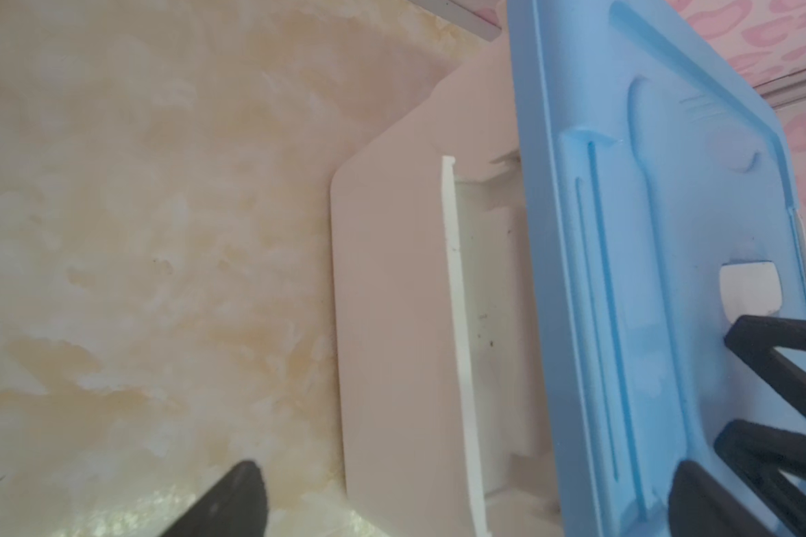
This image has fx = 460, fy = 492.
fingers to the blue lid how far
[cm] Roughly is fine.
~12 cm
